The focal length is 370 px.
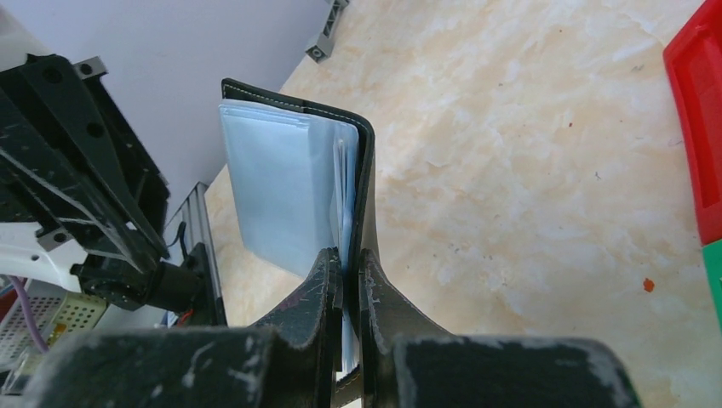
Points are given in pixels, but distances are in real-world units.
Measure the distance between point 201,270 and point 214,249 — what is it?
4.2 centimetres

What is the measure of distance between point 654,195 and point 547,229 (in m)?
0.059

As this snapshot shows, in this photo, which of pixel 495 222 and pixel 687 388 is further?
pixel 495 222

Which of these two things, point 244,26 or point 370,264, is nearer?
point 370,264

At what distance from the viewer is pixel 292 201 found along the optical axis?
0.191 metres

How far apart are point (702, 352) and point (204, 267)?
556mm

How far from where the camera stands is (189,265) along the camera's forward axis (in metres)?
0.590

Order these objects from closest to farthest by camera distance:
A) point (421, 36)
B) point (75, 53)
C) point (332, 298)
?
point (332, 298) → point (421, 36) → point (75, 53)

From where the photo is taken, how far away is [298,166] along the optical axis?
0.586 feet

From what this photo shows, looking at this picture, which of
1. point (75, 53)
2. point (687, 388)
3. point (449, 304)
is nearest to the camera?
point (687, 388)

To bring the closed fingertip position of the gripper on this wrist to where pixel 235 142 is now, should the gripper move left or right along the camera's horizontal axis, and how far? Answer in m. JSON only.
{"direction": "left", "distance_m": 0.061}

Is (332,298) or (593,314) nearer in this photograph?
(332,298)

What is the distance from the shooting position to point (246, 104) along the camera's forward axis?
0.179 m

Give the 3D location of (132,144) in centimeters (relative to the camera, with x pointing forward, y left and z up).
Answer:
(23.3, 14.6, 3.9)

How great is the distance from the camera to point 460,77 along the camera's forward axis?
364 millimetres

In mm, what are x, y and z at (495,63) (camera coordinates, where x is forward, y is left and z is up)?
(340, -124, 133)

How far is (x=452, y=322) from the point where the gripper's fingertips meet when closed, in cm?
14.2

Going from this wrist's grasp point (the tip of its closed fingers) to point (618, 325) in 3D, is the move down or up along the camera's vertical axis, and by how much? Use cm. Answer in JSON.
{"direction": "down", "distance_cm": 4.3}

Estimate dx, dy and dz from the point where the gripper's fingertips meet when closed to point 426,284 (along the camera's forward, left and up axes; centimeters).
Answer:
(13.7, -5.5, -4.0)

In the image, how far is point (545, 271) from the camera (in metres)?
0.230

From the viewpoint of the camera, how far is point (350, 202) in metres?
0.134

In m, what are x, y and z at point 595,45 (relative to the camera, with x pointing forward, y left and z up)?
(0.276, -0.178, 0.123)

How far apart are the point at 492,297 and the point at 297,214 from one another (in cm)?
14.4

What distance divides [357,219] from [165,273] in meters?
0.458

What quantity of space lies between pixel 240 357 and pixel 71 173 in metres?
0.208

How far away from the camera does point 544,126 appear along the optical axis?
0.276m

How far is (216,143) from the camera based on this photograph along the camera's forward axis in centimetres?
74.9
